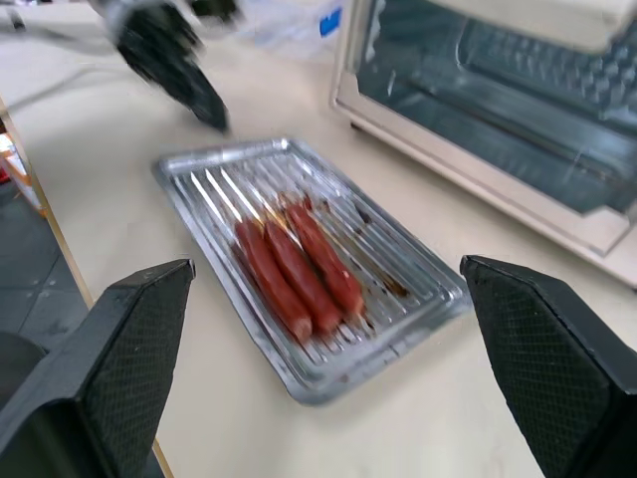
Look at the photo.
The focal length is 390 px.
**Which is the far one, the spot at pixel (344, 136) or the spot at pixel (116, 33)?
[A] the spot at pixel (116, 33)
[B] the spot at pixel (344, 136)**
[B] the spot at pixel (344, 136)

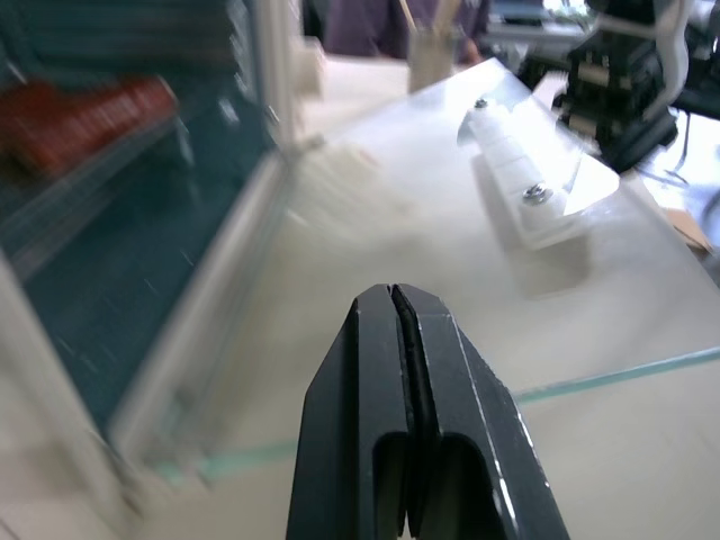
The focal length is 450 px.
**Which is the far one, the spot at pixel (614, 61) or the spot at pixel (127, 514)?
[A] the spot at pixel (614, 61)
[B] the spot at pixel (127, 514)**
[A] the spot at pixel (614, 61)

